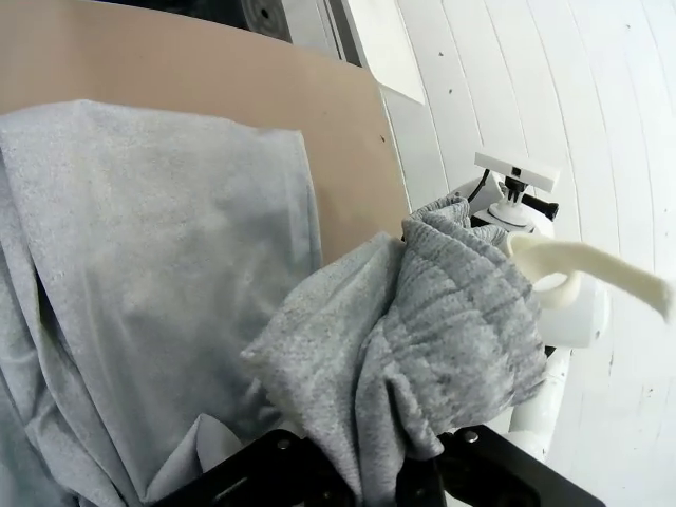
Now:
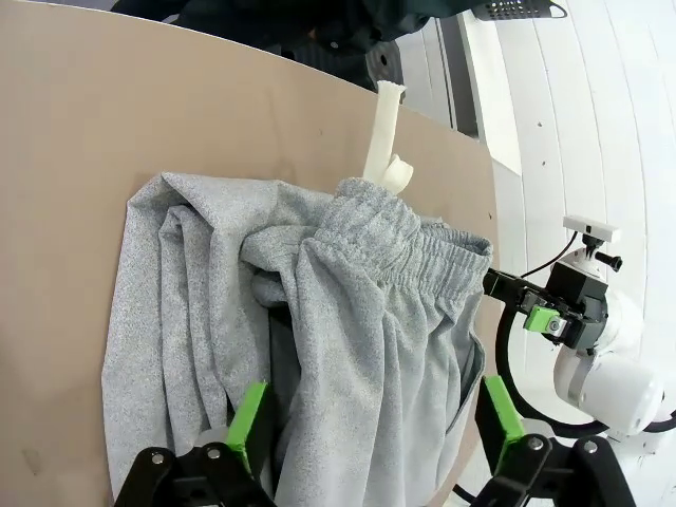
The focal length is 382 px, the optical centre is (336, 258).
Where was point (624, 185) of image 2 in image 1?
[537, 102]
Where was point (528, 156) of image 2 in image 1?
[433, 87]
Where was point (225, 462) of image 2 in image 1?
on the gripper
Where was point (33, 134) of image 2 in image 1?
out of view
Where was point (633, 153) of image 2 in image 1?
[542, 70]
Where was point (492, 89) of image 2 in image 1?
[376, 19]
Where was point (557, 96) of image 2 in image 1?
[455, 24]
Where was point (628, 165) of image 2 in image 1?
[539, 81]
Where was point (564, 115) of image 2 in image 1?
[465, 42]
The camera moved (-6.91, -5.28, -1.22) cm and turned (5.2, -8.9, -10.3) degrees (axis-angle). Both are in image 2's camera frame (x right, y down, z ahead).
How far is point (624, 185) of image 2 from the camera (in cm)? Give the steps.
Match in image 1: (537, 102)
Lens distortion: too large to triangulate
Depth ~ 126.5 cm
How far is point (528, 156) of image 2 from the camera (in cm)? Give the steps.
Match in image 1: (433, 87)
Lens distortion: too large to triangulate
Depth ~ 144.1 cm
